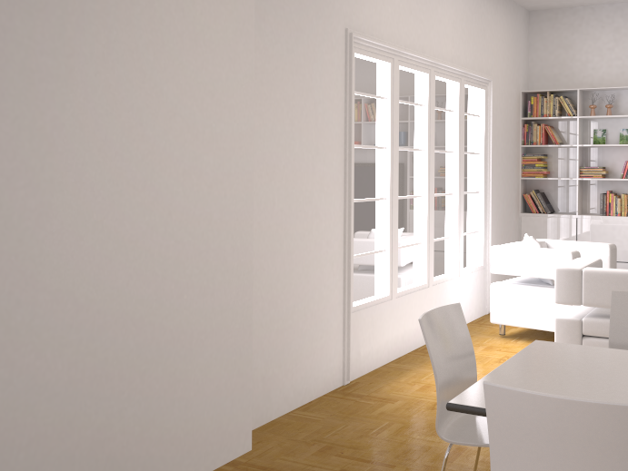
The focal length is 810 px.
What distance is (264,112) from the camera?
4747 millimetres

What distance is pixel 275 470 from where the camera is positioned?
4.19 meters

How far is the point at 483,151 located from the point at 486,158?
4.0 inches

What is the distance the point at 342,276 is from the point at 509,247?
2.25 meters

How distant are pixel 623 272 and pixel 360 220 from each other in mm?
1867

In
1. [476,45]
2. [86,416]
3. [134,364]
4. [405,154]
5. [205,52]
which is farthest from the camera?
[476,45]

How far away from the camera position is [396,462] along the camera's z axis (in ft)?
14.2

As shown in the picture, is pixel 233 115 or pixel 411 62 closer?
pixel 233 115

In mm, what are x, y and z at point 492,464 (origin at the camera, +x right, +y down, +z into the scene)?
(524, 671, 2431)

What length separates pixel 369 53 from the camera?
595 cm

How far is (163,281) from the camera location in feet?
12.3

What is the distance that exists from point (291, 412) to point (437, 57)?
359 cm

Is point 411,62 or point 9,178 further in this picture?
point 411,62

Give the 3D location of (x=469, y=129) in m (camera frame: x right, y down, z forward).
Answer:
(1.58, -1.08, 8.12)

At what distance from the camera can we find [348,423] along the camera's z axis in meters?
4.95

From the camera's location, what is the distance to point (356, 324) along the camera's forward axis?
5.95 metres

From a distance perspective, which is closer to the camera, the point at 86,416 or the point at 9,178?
the point at 9,178

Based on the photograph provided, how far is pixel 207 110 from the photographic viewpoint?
3.97 metres

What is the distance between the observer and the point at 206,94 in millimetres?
3959

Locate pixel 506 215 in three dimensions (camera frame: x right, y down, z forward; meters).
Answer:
(2.19, -0.23, 9.19)

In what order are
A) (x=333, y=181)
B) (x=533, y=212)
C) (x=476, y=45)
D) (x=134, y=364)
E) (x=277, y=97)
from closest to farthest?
1. (x=134, y=364)
2. (x=277, y=97)
3. (x=333, y=181)
4. (x=476, y=45)
5. (x=533, y=212)

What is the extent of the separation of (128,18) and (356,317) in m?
3.14

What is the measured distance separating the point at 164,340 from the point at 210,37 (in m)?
1.49
